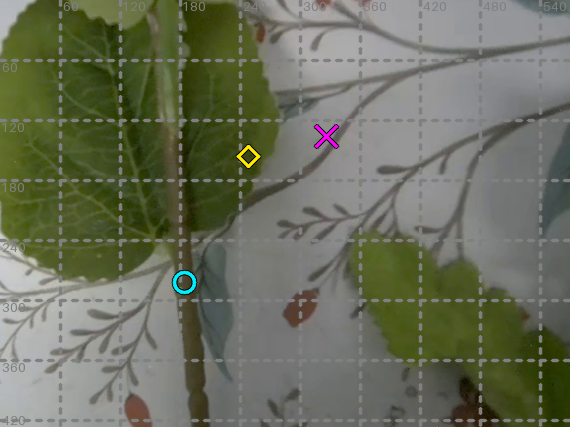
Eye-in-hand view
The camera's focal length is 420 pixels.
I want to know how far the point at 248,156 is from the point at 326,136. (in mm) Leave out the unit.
27
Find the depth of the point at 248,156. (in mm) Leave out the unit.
95
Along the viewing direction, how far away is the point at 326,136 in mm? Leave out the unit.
114
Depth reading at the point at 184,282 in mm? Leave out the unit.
95
